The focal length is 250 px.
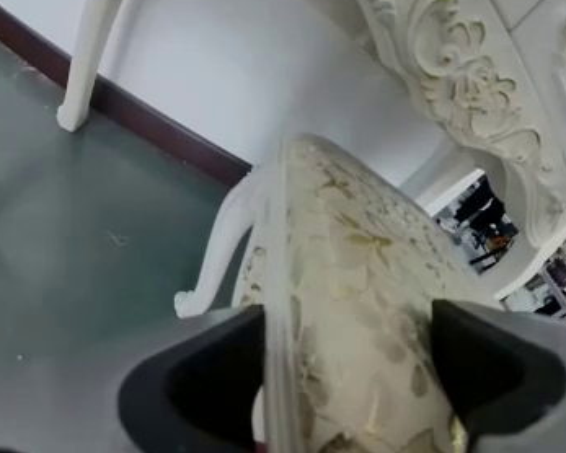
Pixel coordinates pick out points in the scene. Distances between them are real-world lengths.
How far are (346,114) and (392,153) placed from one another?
18.8 cm

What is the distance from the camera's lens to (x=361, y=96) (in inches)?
20.43

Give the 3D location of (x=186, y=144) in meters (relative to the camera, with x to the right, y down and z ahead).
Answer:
(-0.272, -0.216, 0.663)

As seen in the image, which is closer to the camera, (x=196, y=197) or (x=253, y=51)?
(x=253, y=51)

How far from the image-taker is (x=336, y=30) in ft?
1.349

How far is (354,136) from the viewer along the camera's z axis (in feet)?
1.979

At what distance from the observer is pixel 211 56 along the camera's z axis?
1.607ft

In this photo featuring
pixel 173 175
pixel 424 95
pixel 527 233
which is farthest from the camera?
pixel 173 175

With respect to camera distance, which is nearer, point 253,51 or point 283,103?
point 253,51

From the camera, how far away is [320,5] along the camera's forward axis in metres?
0.373

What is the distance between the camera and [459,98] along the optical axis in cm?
12.6

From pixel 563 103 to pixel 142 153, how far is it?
823 millimetres

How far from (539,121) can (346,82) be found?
453 millimetres

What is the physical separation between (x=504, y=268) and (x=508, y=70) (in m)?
0.432

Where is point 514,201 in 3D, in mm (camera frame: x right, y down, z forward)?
(291, -22, 224)

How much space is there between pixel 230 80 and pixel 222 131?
13.9 cm

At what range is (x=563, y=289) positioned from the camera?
1528mm

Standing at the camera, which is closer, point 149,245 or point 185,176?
point 149,245

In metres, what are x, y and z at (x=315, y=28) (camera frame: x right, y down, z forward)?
(0.046, -0.414, 0.416)

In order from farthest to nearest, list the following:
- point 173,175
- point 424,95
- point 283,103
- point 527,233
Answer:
1. point 173,175
2. point 283,103
3. point 527,233
4. point 424,95

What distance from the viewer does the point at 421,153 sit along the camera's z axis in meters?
0.620

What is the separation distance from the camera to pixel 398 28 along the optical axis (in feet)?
0.333

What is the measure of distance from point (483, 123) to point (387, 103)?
455 mm
